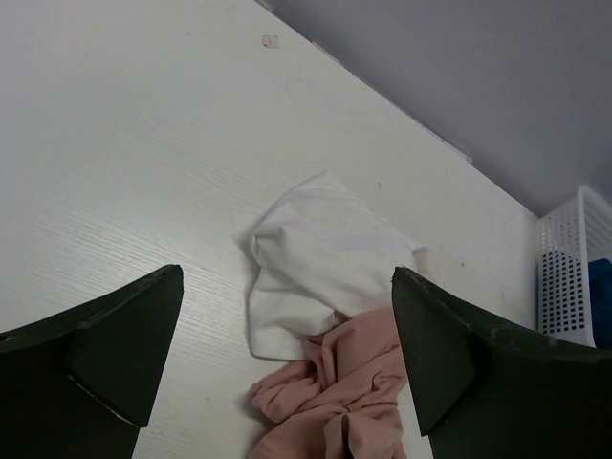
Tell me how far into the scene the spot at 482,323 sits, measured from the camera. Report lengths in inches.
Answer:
Around 3.5 inches.
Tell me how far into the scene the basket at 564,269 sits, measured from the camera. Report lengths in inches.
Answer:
Around 26.6 inches.
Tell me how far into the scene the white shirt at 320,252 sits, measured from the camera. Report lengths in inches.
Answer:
Around 15.3 inches.
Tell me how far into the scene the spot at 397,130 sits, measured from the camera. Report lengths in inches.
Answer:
Around 25.1 inches.
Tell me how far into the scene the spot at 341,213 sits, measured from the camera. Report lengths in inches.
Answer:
Around 17.3 inches.
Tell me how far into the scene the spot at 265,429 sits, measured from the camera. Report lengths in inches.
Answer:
Around 15.3 inches.
